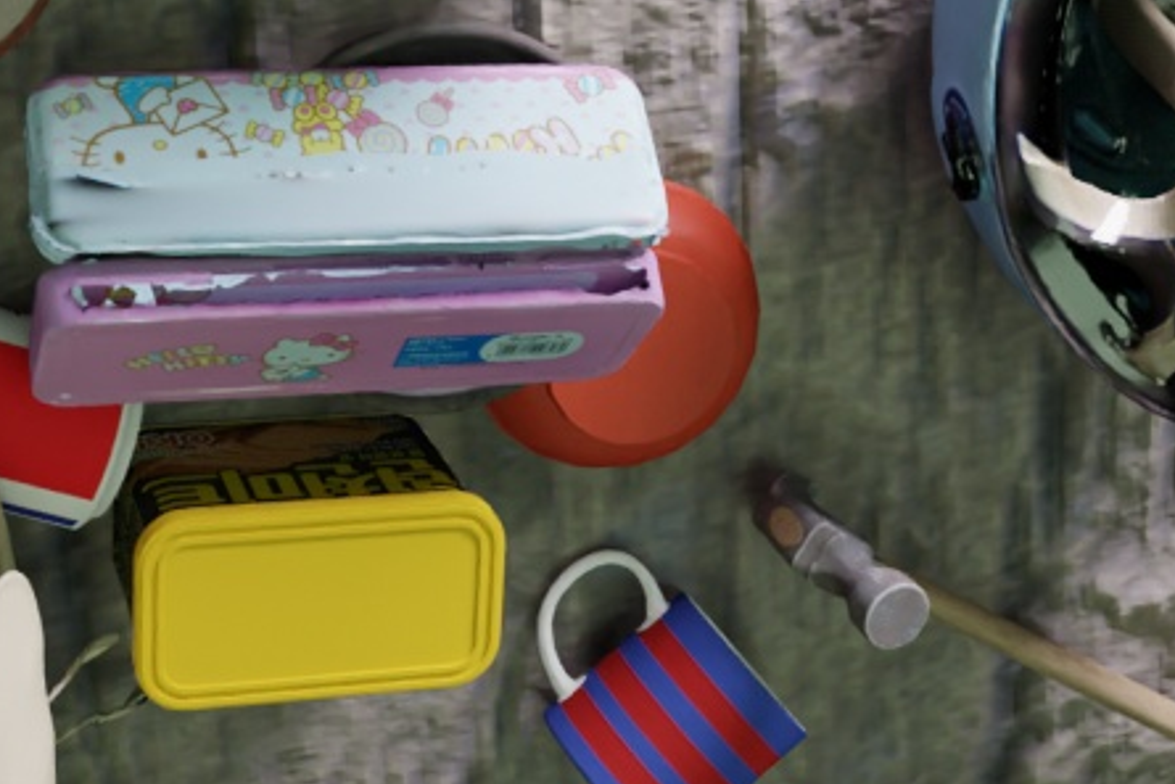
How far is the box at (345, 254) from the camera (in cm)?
82.4
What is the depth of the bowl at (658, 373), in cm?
93.9
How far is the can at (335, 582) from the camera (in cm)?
89.2
